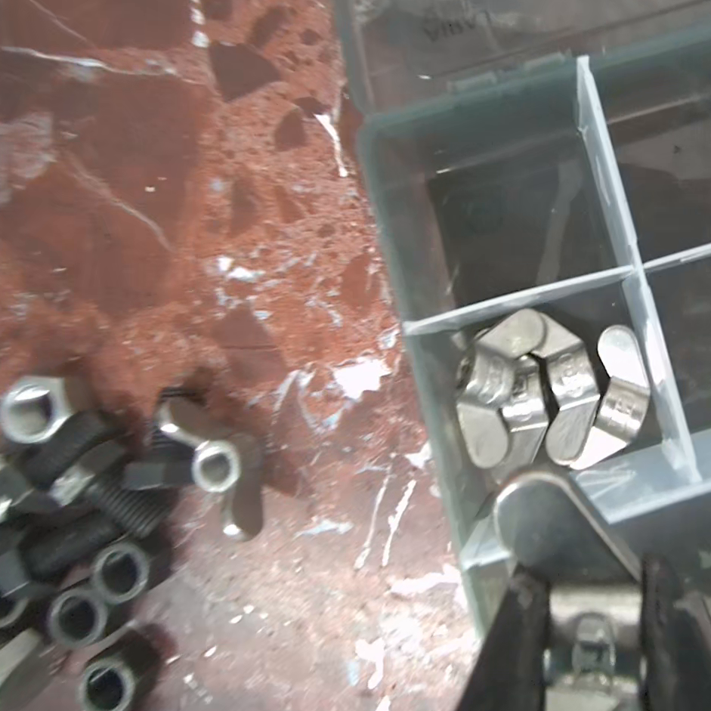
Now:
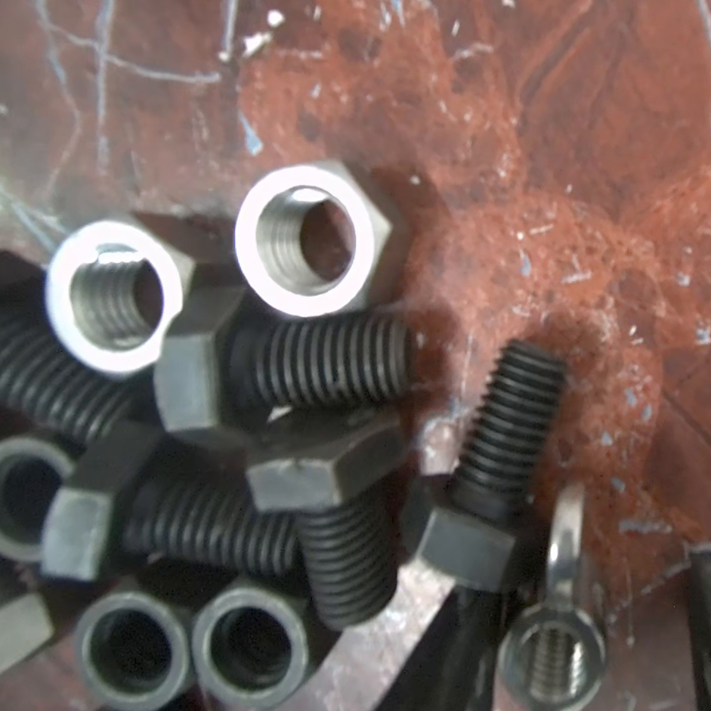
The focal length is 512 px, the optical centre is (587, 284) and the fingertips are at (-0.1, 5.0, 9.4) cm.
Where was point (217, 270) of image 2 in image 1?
[9, 448]
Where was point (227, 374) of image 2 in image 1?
[31, 477]
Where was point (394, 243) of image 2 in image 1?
[72, 384]
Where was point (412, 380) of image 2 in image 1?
[116, 425]
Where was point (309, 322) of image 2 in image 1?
[53, 436]
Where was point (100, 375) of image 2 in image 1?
out of view
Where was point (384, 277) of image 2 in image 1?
[83, 399]
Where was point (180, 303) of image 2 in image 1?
[0, 471]
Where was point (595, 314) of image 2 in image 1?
[175, 343]
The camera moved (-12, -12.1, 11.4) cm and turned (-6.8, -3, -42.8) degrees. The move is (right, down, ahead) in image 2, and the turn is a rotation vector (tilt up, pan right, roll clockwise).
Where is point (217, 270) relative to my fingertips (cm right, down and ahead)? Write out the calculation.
Same point in image 1: (9, 448)
Lens distortion: small, but non-square pixels can throw off triangulation
Depth by eye ≈ 8.9 cm
Right of the camera = (x - centre x) × depth / focal length = (217 - 587) × 8.9 / 512 = -6.4 cm
Down from the camera = (y - centre y) × depth / focal length = (270 - 284) × 8.9 / 512 = -0.2 cm
From the fingertips = (right, down, depth) - fingertips = (-6.4, -0.2, 8.9) - (-0.1, 5.0, 9.4) = (-6.3, -5.2, -0.5) cm
If I closed now, would that point be between the fingertips? no
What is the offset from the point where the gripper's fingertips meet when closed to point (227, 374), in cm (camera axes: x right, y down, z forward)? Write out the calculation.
Same point in image 1: (31, 477)
Lens distortion: small
With the camera's turn undone = (31, 477) rotated by (6.8, 3, 42.8) degrees = (117, 13)
Parallax in y = 13 - 374 = -361 px
Pixels from centre = 13 - 284 = -271 px
Depth = (focal length × move down - pixels from centre × move ahead) / parallax = (512 × (-12.1) - (-271) × 11.4) / (-361) = (-6195.2 - (-3089.4)) / (-361) = -3105.8 / (-361) = 8.6 cm
Right of the camera = (x - centre x) × depth / focal length = (227 - 587) × 8.6 / 512 = -6.0 cm
Down from the camera = (y - centre y) × depth / focal length = (374 - 284) × 8.6 / 512 = 1.5 cm
From the fingertips = (right, down, depth) - fingertips = (-6.0, 1.5, 8.6) - (-0.1, 5.0, 9.4) = (-5.9, -3.5, -0.8) cm
If I closed now, would that point be between the fingertips? no
